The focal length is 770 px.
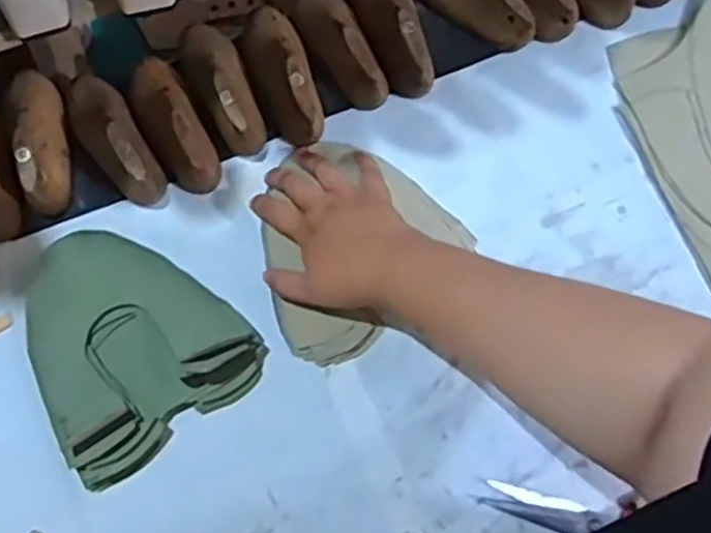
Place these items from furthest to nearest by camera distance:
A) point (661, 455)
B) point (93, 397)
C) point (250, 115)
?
point (250, 115) > point (93, 397) > point (661, 455)

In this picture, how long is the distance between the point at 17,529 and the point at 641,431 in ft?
1.530

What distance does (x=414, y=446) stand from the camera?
63.7 centimetres

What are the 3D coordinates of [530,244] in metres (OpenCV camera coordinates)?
(0.151, -0.019, 0.685)

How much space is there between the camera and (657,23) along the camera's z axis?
2.428ft

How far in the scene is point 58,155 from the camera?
65.3cm

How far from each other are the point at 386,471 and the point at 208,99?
34.5 centimetres

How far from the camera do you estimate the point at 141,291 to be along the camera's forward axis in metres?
0.620

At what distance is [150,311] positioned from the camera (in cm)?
61.9

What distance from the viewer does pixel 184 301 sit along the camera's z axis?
627mm

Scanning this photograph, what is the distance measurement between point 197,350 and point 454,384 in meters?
0.213

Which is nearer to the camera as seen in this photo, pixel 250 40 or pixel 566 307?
pixel 566 307

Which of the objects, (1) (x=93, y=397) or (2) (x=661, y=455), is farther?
(1) (x=93, y=397)

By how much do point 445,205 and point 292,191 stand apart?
0.458 ft

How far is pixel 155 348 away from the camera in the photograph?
0.618 m

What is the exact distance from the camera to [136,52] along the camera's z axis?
2.849 feet

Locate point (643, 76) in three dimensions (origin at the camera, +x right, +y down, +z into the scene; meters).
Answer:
(0.263, -0.175, 0.724)

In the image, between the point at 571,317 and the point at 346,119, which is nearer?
the point at 571,317

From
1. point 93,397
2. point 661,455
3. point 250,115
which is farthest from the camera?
point 250,115

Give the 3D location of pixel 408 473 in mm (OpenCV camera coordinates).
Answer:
(41, 166, 631)

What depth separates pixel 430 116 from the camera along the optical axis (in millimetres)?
705

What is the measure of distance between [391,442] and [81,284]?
284 millimetres

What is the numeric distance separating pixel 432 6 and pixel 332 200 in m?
0.239
